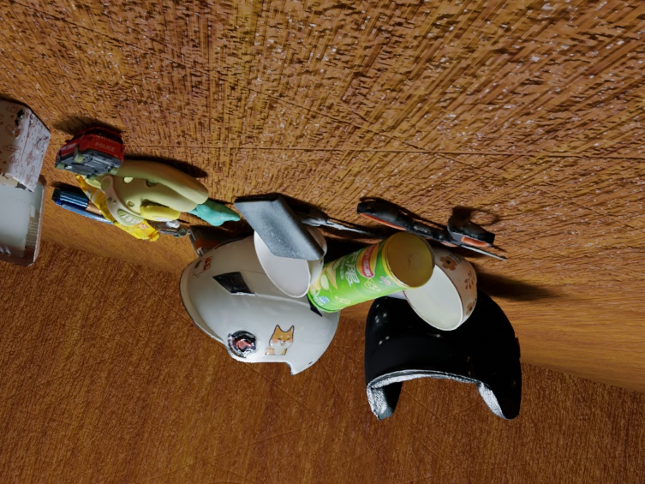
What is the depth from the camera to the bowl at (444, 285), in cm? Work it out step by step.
Opposite edges: (465, 258), (424, 321)
Actual span across the line of sight ≈ 9.8 cm
Apparent span = √((465 − 424)² + (321 − 258)²) = 75 px
Focal length ≈ 790 px
Distance from the camera = focal length × actual span ÷ apparent span = 790 × 9.8 ÷ 75 = 103.2 cm
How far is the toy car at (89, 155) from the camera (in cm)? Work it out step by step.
Opposite edges: (57, 152), (124, 151)
Actual span across the line of sight ≈ 7.4 cm
Apparent span = √((124 − 57)² + (152 − 151)²) = 67 px
Distance from the camera = focal length × actual span ÷ apparent span = 790 × 7.4 ÷ 67 = 87.3 cm
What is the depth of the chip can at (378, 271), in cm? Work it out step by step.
Opposite edges: (307, 293), (433, 255)
Actual span across the line of sight ≈ 17.5 cm
Apparent span = √((433 − 307)² + (293 − 255)²) = 132 px
Distance from the camera = focal length × actual span ÷ apparent span = 790 × 17.5 ÷ 132 = 104.7 cm
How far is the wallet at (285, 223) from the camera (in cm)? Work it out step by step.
Opposite edges: (235, 200), (324, 254)
Actual span across the line of sight ≈ 13.3 cm
Apparent span = √((324 − 235)² + (254 − 200)²) = 104 px
Distance from the camera = focal length × actual span ÷ apparent span = 790 × 13.3 ÷ 104 = 101.0 cm
